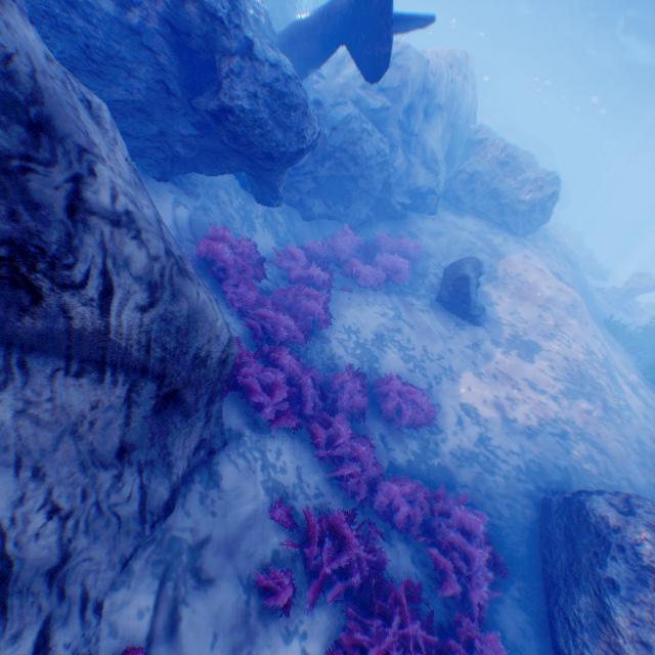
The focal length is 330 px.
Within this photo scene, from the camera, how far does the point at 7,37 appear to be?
198 centimetres

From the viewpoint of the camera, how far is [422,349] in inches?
369

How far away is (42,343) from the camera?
229 cm

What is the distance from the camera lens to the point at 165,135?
671 centimetres

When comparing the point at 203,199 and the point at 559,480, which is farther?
the point at 203,199

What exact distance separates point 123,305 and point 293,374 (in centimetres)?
441

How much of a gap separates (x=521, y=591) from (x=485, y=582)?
1266 mm

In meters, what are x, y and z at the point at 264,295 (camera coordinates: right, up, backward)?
(-1.42, 0.73, -7.38)

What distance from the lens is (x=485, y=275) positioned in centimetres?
1223

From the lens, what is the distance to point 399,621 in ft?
13.8

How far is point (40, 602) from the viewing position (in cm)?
232

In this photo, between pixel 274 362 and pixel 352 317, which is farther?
pixel 352 317

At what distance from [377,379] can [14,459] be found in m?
6.79

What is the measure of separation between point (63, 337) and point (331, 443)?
5020 mm

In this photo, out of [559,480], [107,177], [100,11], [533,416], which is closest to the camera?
[107,177]

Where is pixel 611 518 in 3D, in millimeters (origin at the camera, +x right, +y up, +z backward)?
(4688, -3151, -5406)

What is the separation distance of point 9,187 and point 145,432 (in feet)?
7.24

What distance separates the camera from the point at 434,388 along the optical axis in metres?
8.63

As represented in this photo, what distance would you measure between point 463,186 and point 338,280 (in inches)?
348

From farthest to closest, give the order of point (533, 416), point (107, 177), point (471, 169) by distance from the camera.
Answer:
point (471, 169)
point (533, 416)
point (107, 177)

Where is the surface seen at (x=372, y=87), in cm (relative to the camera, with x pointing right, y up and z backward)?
(167, 901, -1229)

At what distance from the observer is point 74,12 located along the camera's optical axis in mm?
5211
